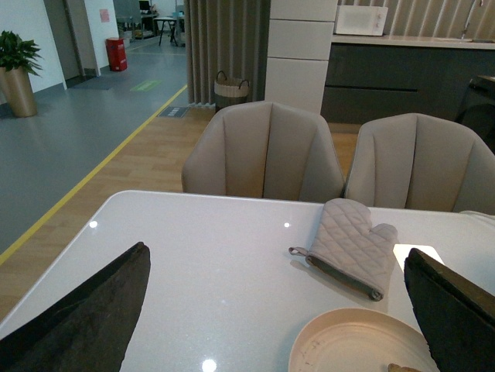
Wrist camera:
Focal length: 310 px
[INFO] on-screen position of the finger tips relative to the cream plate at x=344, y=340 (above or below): above
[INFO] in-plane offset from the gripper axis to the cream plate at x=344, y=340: 0.13 m to the right, 0.33 m down
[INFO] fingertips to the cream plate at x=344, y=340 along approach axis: 0.19 m
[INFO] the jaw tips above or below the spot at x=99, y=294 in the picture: above
